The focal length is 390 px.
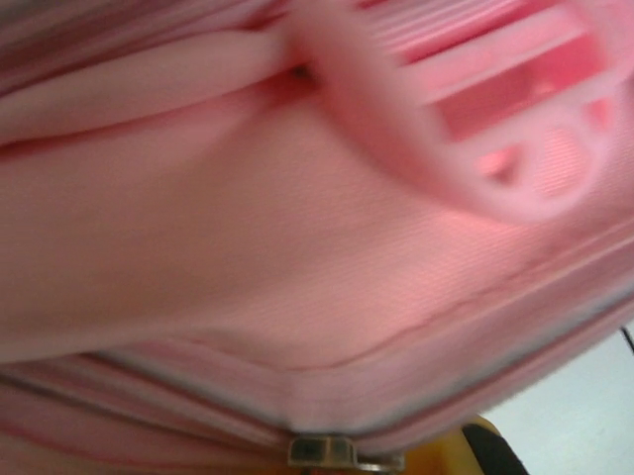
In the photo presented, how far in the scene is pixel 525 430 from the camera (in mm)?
163

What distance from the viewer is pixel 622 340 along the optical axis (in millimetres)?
189

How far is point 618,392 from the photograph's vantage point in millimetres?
180

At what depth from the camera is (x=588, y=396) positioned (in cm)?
17.6

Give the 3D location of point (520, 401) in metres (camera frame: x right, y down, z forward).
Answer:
(0.088, 0.069, 0.166)

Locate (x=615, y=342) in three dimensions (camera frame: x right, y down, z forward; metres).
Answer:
(0.145, 0.050, 0.188)

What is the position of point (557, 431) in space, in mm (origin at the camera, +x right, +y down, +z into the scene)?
(104, 83, 167)

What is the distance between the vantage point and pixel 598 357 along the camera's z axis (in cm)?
18.3

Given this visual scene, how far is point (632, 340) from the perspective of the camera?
190 mm

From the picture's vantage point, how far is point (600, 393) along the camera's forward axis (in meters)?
0.178

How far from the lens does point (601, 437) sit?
0.172 meters

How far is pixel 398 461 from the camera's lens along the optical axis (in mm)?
60
